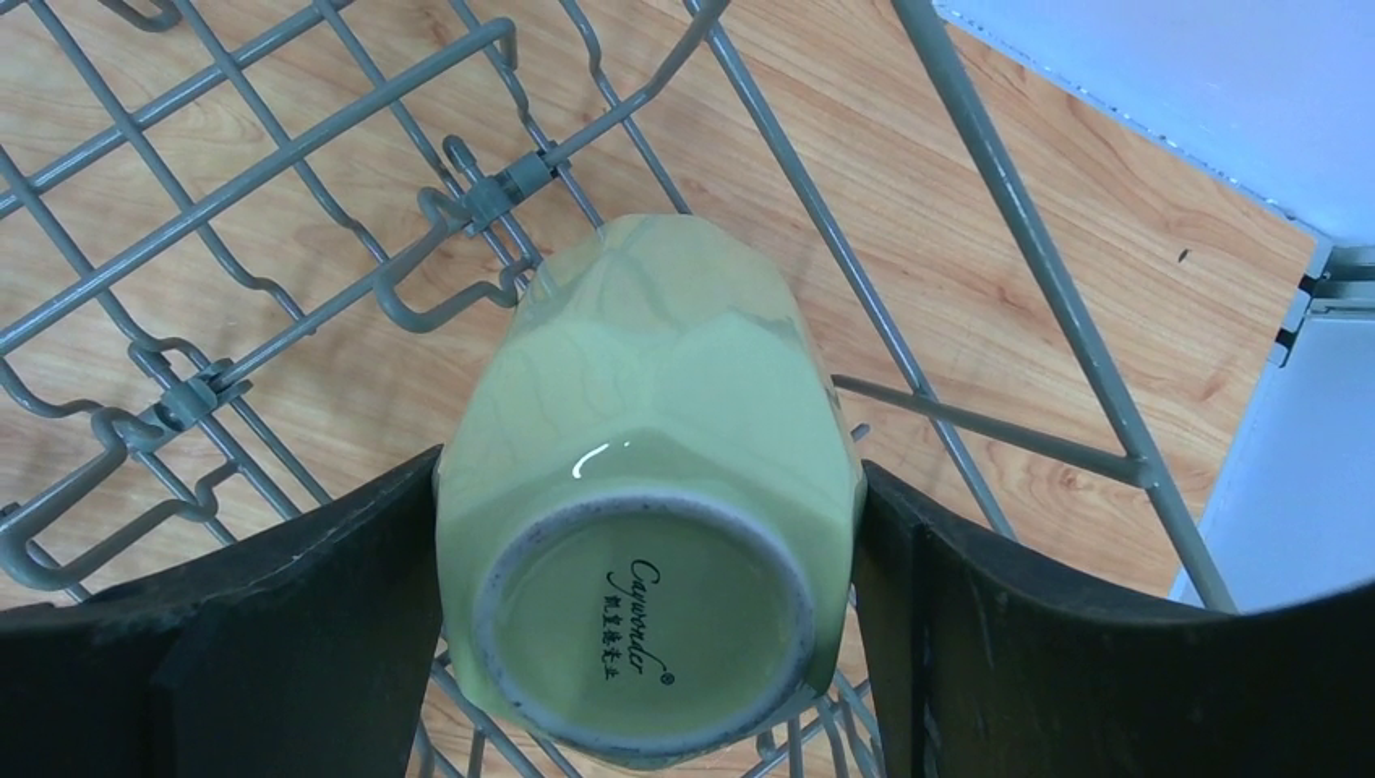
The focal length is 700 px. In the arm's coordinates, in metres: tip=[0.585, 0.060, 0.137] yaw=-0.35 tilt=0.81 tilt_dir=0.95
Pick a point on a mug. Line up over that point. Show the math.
Mug: pixel (647, 487)
Spot straight below the gripper: (652, 468)
Offset right in the image ≈ -0.012 m
Offset up in the image ≈ 0.010 m, after correcting for the viewing angle (in raw pixels, the point is below the landing spot)
Image right, in the arm's axes = (cos(yaw), sin(yaw)) = (cos(-0.35), sin(-0.35)) = (0.939, -0.343)
Image up, in the arm's axes = (-sin(yaw), cos(yaw)) = (0.343, 0.939)
Move = offset right × image right + offset up × image up = -0.012 × (0.939, -0.343) + 0.010 × (0.343, 0.939) = (-0.008, 0.014) m
New position = tip + move = (0.585, 0.060) + (-0.008, 0.014) = (0.577, 0.074) m
Length of the move = √((-0.008)² + 0.014²) = 0.016 m
Lined up before the move (within 0.02 m)? 0.016 < 0.02, so yes
